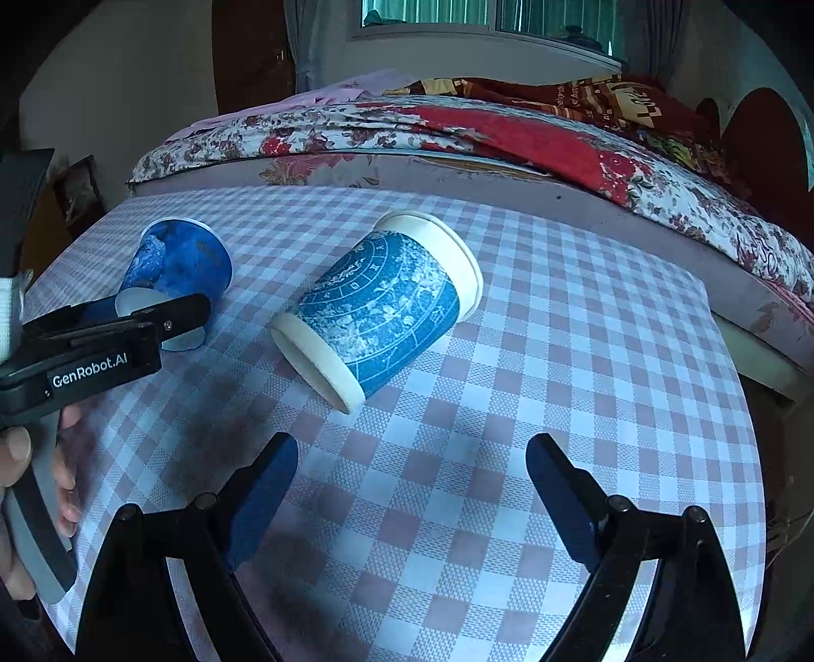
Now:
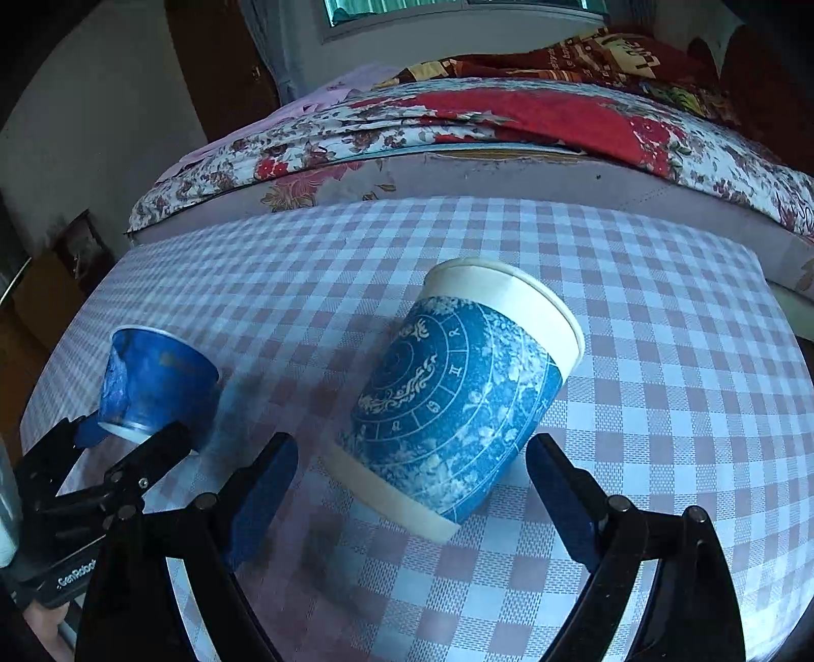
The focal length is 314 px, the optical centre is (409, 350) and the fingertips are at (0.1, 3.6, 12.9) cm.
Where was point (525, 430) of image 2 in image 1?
[422, 323]
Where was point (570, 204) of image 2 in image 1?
[524, 214]
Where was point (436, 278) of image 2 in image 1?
[381, 223]
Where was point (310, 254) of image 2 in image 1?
[294, 220]
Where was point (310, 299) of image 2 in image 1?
[286, 251]
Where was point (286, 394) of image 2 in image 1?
[250, 314]
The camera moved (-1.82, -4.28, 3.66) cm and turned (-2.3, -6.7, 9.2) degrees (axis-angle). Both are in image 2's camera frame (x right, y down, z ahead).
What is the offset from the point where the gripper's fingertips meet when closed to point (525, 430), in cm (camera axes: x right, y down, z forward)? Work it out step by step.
Same point in image 1: (422, 323)
Lens distortion: small
Without the rotation = (422, 323) rotated by (2.3, 6.7, -9.2) degrees = (454, 305)
Disparity in y = 305 - 430 = -125 px
Pixels from centre = 305 - 350 = -45 px
Depth = (focal length * move down - pixels from centre * move ahead) / disparity = (314 * (-4.28) - (-45) * 3.66) / (-125) = (-1343.92 - (-164.7)) / (-125) = -1179.22 / (-125) = 9.4 cm
Right of the camera ~ 3.8 cm
Down from the camera ~ 2.6 cm
From the fingertips = (right, down, depth) - fingertips = (3.8, 2.6, 9.4) - (0.1, 3.6, 12.9) = (3.7, -1.0, -3.5) cm
Between the fingers? no
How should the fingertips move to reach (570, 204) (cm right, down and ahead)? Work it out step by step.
Same point in image 1: (524, 214)
Lens distortion: too large to triangulate
Estimated depth ~ 23.5 cm
Right of the camera ~ 14.5 cm
Down from the camera ~ -13.2 cm
From the fingertips = (right, down, depth) - fingertips = (14.5, -13.2, 23.5) - (0.1, 3.6, 12.9) = (14.4, -16.8, 10.6) cm
Between the fingers? no
